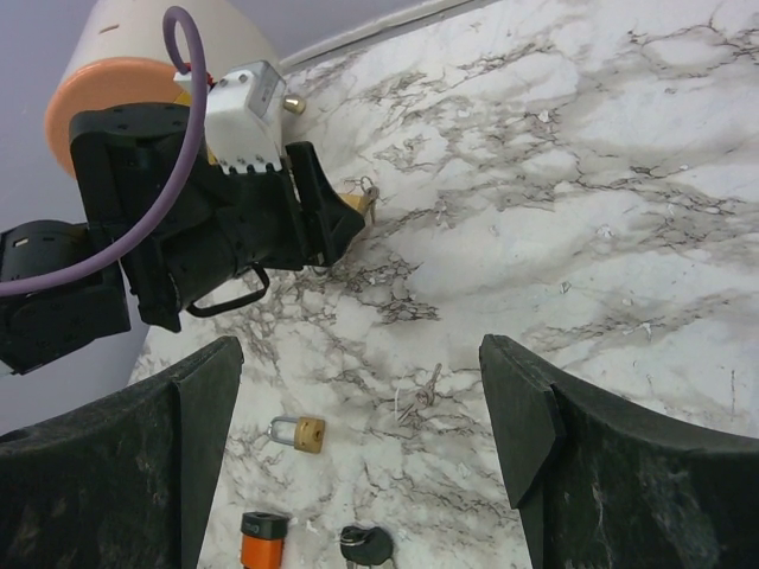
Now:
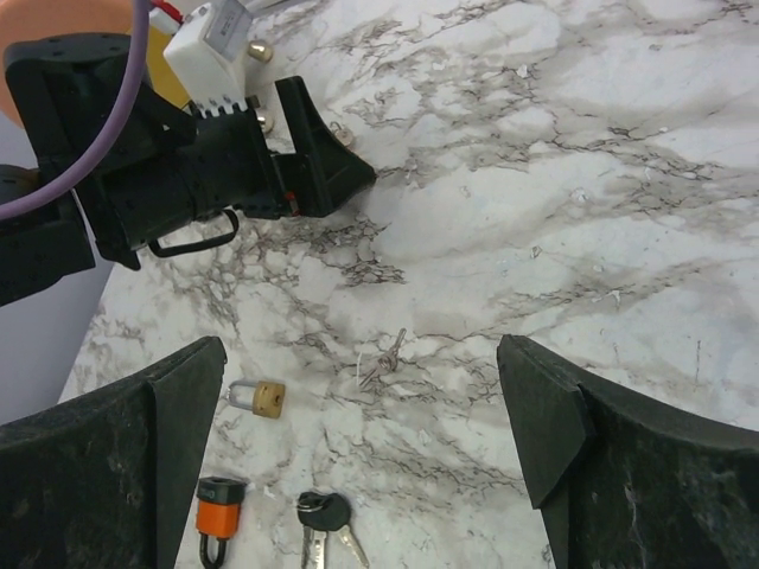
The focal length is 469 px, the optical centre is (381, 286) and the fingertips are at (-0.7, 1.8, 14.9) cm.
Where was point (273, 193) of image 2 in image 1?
[302, 244]
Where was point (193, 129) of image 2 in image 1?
[237, 194]
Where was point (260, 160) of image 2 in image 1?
[292, 214]
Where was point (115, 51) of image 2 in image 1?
[177, 126]
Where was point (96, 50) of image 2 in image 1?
[159, 124]
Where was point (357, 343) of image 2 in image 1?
[394, 378]
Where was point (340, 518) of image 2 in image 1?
[383, 552]
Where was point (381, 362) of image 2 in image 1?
[418, 397]
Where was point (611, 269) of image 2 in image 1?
[640, 302]
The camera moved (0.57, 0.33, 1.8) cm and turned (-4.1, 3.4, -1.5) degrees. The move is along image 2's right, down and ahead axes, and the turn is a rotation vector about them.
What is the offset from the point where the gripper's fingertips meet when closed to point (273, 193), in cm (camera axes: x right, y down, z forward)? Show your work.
Same point in image 1: (302, 244)
Lens distortion: too large to triangulate
Estimated depth ≈ 35.5 cm
Right of the camera = (x - centre x) · depth / focal length = (273 - 381) · 35.5 / 469 = -8.2 cm
Down from the camera = (y - centre y) · depth / focal length = (193 - 286) · 35.5 / 469 = -7.0 cm
Offset = (right, down, depth) - fingertips = (-8.2, -7.0, 35.5) - (-0.7, 1.8, 14.9) = (-7.5, -8.8, 20.6) cm
Between the fingers? no
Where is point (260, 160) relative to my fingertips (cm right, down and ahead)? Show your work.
Same point in image 1: (292, 214)
Lens distortion: too large to triangulate
Estimated depth ≈ 34.3 cm
Right of the camera = (x - centre x) · depth / focal length = (260 - 381) · 34.3 / 469 = -8.8 cm
Down from the camera = (y - centre y) · depth / focal length = (160 - 286) · 34.3 / 469 = -9.2 cm
Offset = (right, down, depth) - fingertips = (-8.8, -9.2, 34.3) - (-0.7, 1.8, 14.9) = (-8.1, -11.0, 19.4) cm
Between the fingers? no
